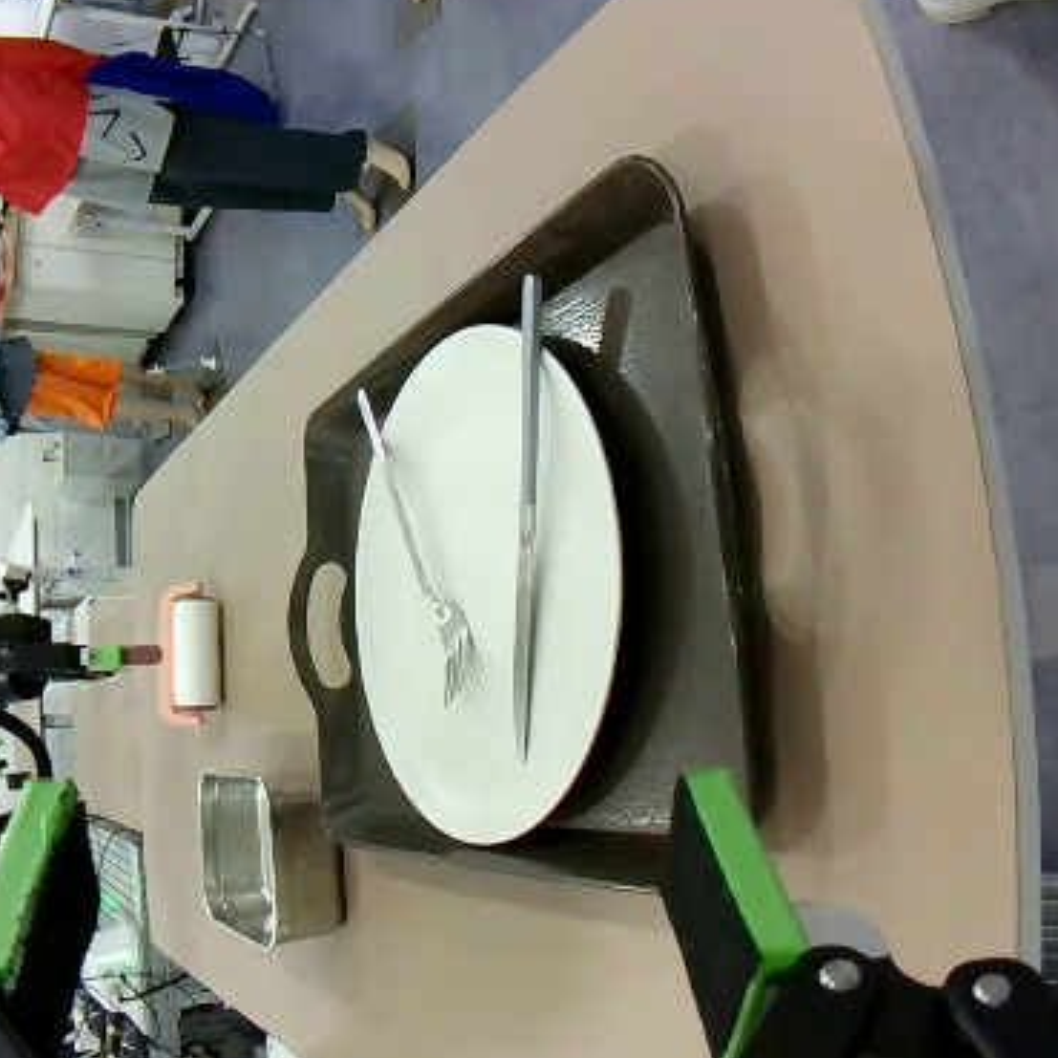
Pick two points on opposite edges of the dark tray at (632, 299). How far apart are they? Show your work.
True size ≈ 28.9 cm
Opposite edges: (486, 270), (544, 875)
Apparent size = √((544 − 486)² + (875 − 270)²) = 608 px
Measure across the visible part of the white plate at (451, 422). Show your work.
True size ≈ 25.4 cm
Opposite edges: (488, 328), (488, 844)
Apparent size = 844 − 328 = 516 px
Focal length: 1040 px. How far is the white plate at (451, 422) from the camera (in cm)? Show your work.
Distance = focal length × true size / apparent size = 1040 × 25.4 / 516 = 51.2 cm
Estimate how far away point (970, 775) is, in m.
0.282
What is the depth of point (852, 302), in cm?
33.3
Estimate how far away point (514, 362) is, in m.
0.495
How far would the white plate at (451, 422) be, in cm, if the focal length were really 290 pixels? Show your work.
Distance = focal length × true size / apparent size = 290 × 25.4 / 516 = 14.3 cm
